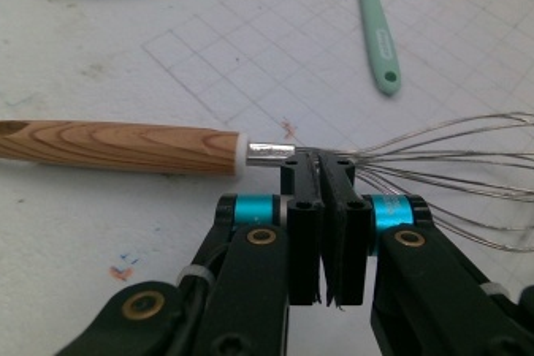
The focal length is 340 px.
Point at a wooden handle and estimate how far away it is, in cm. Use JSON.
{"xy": [106, 146], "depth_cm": 13.9}
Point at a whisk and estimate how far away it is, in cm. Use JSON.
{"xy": [498, 168], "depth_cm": 17.5}
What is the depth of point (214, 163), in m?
0.140
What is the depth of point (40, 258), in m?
0.134
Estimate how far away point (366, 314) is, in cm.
13.5
